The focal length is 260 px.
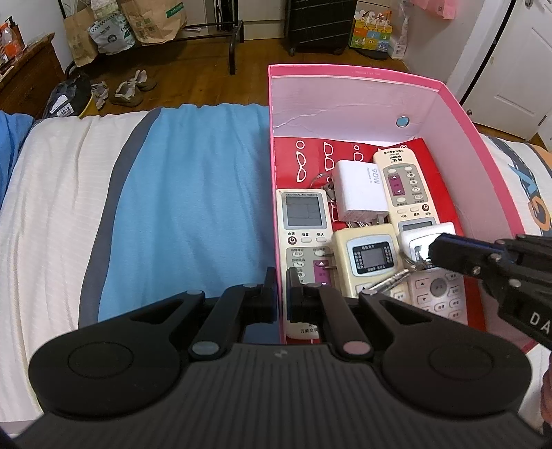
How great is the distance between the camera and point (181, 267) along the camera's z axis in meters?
0.232

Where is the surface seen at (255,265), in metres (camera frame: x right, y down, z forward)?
(-0.022, 0.050, 0.239)

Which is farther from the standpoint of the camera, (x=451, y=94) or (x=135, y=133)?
(x=135, y=133)

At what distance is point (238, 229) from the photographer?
25.5 centimetres

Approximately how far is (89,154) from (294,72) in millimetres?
305

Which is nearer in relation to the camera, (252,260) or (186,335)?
(186,335)

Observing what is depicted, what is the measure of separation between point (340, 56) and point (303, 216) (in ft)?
4.519

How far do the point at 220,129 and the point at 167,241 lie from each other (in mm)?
165

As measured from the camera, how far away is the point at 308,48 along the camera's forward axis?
119.1cm

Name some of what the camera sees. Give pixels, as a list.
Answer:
- key ring (407,263)

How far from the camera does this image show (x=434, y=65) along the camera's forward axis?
1020mm

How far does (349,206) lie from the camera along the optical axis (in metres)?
0.228

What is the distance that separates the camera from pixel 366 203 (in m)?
0.231

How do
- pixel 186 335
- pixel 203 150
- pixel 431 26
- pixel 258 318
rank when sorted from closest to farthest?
1. pixel 186 335
2. pixel 258 318
3. pixel 203 150
4. pixel 431 26

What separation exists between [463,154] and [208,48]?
145.1 cm

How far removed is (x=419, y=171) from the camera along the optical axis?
250mm

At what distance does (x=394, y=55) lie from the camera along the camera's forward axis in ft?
4.219

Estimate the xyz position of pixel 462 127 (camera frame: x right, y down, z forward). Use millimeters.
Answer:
(191, -87, 207)
